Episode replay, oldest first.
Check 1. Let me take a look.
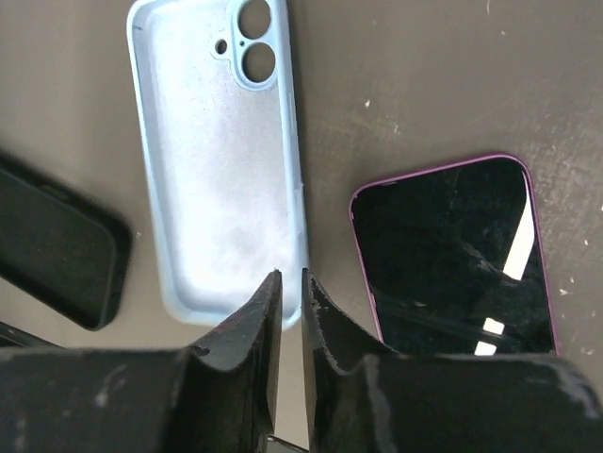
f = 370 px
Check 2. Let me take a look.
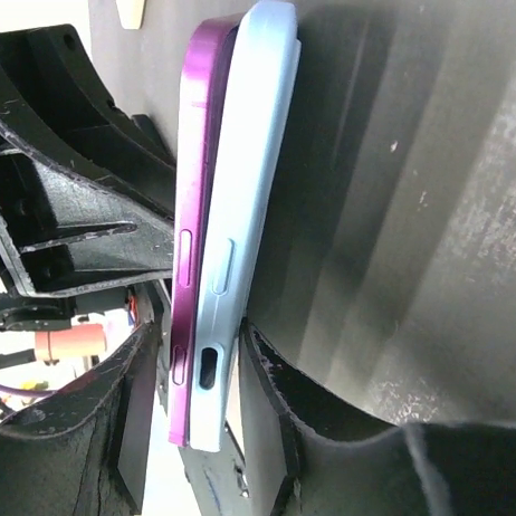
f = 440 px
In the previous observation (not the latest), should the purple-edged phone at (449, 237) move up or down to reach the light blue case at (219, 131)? up
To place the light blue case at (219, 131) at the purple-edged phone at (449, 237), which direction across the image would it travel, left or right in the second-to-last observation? right
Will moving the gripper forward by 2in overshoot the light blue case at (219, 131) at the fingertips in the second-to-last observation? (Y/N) N
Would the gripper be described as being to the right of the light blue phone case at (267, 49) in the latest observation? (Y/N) N
